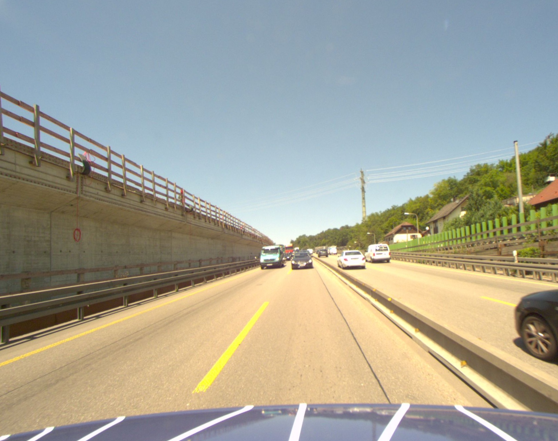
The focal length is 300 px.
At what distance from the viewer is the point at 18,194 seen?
987cm

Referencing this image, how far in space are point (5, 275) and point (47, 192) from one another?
2819mm

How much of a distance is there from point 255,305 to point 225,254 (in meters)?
27.1

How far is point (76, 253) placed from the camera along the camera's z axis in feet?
42.3

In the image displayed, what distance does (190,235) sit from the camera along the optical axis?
25037 millimetres

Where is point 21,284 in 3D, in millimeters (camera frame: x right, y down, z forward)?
(-7024, 1826, 8849)

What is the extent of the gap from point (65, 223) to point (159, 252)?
7496mm

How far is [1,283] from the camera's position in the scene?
27.0ft

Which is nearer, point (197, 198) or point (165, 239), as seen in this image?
point (165, 239)

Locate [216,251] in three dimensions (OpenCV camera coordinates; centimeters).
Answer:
(-632, 338, 3207)

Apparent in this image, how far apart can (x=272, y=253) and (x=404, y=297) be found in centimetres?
2120

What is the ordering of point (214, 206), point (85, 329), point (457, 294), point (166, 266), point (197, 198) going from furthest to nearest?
point (214, 206) > point (197, 198) > point (166, 266) > point (457, 294) > point (85, 329)

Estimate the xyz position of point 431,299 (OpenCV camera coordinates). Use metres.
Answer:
(4.95, 2.53, 9.16)

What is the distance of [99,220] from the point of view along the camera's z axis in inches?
558

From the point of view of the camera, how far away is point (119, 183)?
14.2 m

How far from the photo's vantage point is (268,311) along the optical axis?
8.33 m

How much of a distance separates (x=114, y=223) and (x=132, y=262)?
2476mm

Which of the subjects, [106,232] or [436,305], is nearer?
[436,305]

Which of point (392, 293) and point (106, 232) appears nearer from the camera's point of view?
point (392, 293)

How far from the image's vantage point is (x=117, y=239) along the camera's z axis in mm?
15708

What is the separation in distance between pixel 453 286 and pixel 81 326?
12.8m

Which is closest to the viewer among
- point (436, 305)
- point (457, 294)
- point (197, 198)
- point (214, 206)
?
point (436, 305)

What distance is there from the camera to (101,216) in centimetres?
1402
